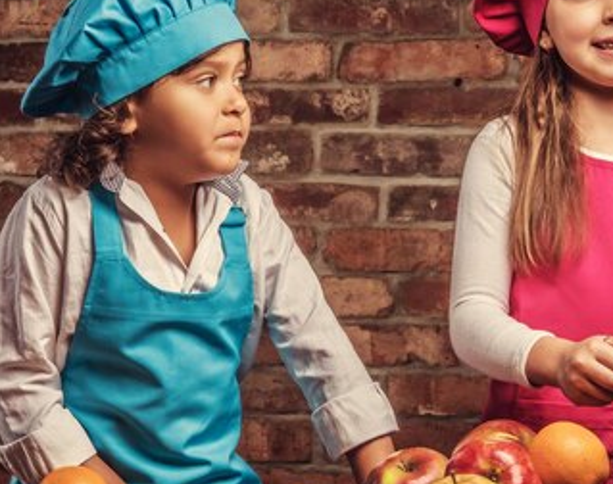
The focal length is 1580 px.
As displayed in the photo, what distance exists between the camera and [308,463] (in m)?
2.98

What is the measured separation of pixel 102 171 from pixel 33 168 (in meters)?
0.82

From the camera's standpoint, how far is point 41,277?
218 centimetres

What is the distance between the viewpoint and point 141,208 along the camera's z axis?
7.32 feet

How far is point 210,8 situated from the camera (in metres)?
2.16

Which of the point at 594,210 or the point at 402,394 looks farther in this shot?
the point at 402,394

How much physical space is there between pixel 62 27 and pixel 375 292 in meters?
0.94

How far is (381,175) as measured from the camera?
293 centimetres

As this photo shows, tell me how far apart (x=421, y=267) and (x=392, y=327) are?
0.12 metres

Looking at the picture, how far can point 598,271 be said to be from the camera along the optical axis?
2.24m

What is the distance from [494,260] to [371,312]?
0.74m

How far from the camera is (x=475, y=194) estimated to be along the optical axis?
227 centimetres

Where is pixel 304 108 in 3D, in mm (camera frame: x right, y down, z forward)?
(-4, -249, 2943)

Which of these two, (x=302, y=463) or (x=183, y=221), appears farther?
(x=302, y=463)

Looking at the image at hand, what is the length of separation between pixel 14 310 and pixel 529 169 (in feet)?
2.44

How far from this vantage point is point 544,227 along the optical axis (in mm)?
2225

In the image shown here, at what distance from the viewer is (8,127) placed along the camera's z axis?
3.04 meters

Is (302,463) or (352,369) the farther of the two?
(302,463)

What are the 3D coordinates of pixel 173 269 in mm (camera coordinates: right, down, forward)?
(-188, 39, 2260)

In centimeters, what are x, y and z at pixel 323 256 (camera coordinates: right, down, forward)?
(3, 3, 295)

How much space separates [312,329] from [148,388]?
271 mm
